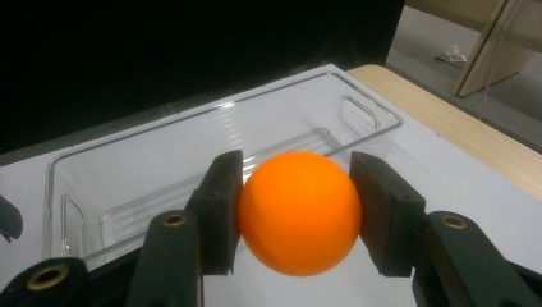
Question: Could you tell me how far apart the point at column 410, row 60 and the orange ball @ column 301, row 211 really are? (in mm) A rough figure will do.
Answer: It comes to 2078 mm.

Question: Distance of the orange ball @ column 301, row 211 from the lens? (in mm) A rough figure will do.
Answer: Somewhere near 75 mm.

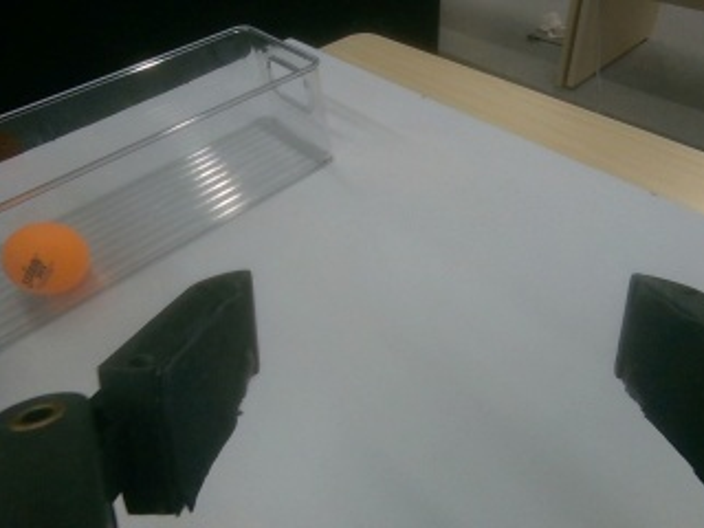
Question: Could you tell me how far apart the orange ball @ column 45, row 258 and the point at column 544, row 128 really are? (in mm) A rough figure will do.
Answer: It comes to 359 mm.

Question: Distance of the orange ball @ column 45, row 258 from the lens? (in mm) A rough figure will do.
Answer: Somewhere near 265 mm.

